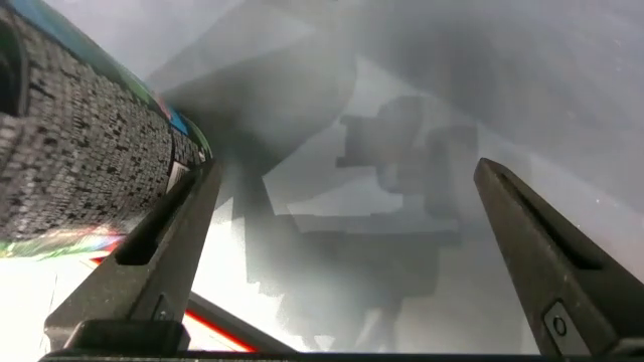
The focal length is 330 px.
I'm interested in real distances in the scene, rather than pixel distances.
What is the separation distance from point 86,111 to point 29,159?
0.02 m

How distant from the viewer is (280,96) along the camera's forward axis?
16.2 centimetres

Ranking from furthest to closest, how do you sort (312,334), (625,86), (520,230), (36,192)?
1. (625,86)
2. (312,334)
3. (520,230)
4. (36,192)

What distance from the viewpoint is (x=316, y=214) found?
155mm

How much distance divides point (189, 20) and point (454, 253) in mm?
173

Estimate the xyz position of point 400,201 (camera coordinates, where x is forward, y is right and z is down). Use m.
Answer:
(0.159, 0.038, 0.009)

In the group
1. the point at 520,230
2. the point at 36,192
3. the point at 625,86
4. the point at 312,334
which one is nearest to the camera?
the point at 36,192

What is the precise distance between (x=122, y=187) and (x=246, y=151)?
7.5cm

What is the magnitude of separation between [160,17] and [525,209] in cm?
17.9

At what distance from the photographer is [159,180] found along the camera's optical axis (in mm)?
101

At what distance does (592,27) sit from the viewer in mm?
179

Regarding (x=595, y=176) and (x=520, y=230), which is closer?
(x=520, y=230)

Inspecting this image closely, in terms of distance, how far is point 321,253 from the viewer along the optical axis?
153mm

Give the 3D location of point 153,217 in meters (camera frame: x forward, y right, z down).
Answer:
(0.091, -0.046, 0.010)

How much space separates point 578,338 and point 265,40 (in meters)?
0.16

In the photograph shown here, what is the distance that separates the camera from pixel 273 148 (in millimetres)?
158

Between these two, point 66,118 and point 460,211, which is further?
point 460,211

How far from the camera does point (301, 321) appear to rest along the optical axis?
0.487 ft

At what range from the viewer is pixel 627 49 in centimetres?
17.9

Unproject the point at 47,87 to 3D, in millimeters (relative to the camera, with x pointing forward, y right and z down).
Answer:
(61, -51, -18)

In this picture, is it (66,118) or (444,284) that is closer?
(66,118)

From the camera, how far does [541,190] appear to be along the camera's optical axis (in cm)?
16.5

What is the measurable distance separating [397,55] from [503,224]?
10.2 centimetres
